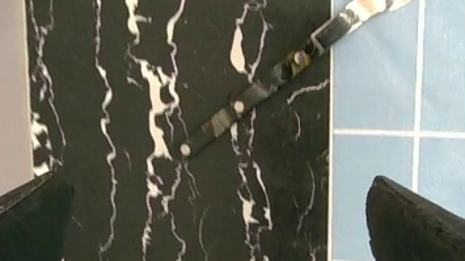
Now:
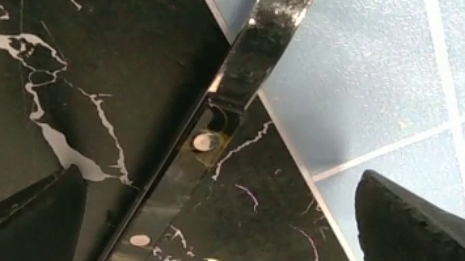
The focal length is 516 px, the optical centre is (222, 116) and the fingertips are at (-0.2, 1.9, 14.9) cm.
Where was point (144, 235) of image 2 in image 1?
[242, 103]
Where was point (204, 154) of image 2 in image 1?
[295, 65]
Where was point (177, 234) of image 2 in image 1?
[251, 131]
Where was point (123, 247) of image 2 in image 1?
[228, 107]
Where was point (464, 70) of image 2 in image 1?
[428, 100]
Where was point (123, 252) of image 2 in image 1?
[226, 110]
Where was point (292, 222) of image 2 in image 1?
[309, 161]
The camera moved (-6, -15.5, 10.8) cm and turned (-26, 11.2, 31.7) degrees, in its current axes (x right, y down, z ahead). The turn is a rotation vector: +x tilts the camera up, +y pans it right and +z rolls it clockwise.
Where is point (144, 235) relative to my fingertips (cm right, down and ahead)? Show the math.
Match in image 1: (242, 103)
Lens distortion: small
With the camera's turn undone = (242, 103) rotated by (26, -11.2, -31.7) degrees = (58, -121)
Shift in y = -121 − 235 = -356 px
Pixels from centre = -121 − 116 = -237 px
Depth = (focal length × move down − pixels from centre × move ahead) / shift = (516 × (-15.5) − (-237) × 10.8) / (-356) = (-7998 − (-2559.6)) / (-356) = -5438.4 / (-356) = 15.3 cm
Right of the camera = (x − centre x) × depth / focal length = (144 − 222) × 15.3 / 516 = -2.3 cm
Down from the camera = (y − centre y) × depth / focal length = (235 − 116) × 15.3 / 516 = 3.5 cm
Offset = (right, down, depth) − fingertips = (-2.3, 3.5, 15.3) − (-0.2, 1.9, 14.9) = (-2.1, 1.6, 0.4) cm
Is that point where the fingertips would close? maybe
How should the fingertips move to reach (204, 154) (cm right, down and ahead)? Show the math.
Match in image 1: (295, 65)
Lens distortion: small
With the camera's turn undone = (295, 65) rotated by (26, -11.2, -31.7) degrees = (85, -197)
Shift in y = -197 − 154 = -351 px
Pixels from centre = -197 − 116 = -313 px
Depth = (focal length × move down − pixels from centre × move ahead) / shift = (516 × (-15.5) − (-313) × 10.8) / (-351) = (-7998 − (-3380.4)) / (-351) = -4617.6 / (-351) = 13.2 cm
Right of the camera = (x − centre x) × depth / focal length = (204 − 222) × 13.2 / 516 = -0.5 cm
Down from the camera = (y − centre y) × depth / focal length = (154 − 116) × 13.2 / 516 = 1.0 cm
Offset = (right, down, depth) − fingertips = (-0.5, 1.0, 13.2) − (-0.2, 1.9, 14.9) = (-0.3, -0.9, -1.7) cm
Is that point where the fingertips would close? no
